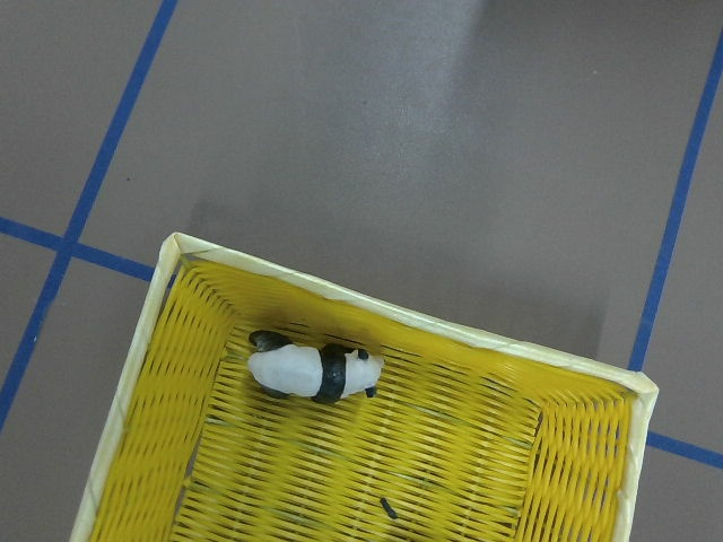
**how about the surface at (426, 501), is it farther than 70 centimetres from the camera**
no

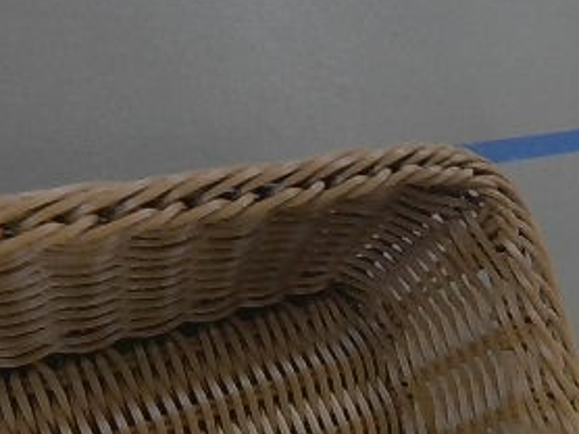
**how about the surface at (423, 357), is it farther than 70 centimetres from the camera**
no

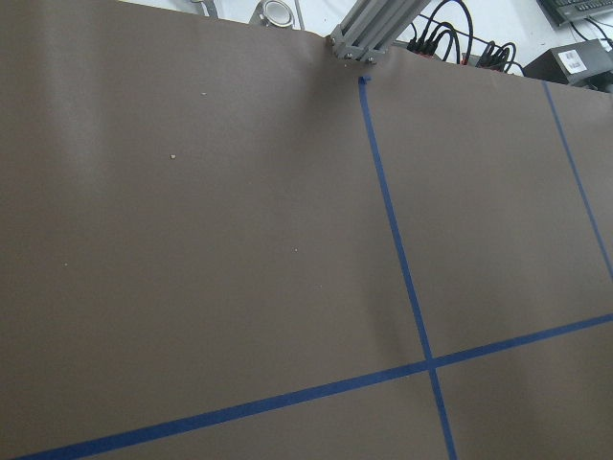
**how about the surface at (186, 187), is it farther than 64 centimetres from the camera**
no

